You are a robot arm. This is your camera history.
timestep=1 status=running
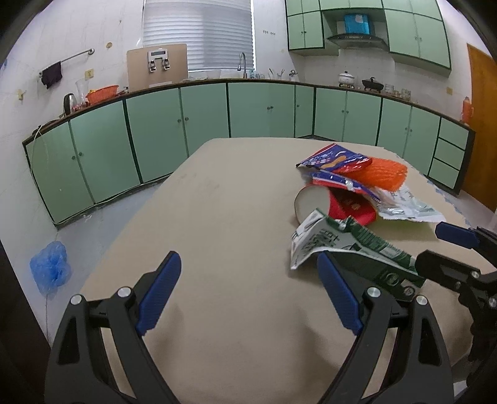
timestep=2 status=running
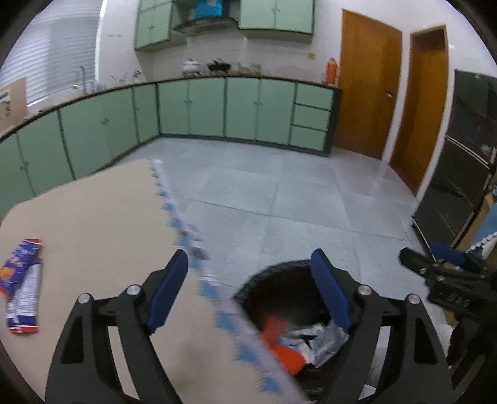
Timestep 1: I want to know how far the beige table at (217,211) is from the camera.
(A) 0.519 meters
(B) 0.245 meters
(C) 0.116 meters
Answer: (B) 0.245 meters
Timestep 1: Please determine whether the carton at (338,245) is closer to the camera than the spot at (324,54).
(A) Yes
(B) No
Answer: (A) Yes
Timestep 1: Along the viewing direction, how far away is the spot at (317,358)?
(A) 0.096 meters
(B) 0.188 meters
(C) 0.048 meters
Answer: (A) 0.096 meters
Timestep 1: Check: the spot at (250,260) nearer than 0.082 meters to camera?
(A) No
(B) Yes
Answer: (A) No
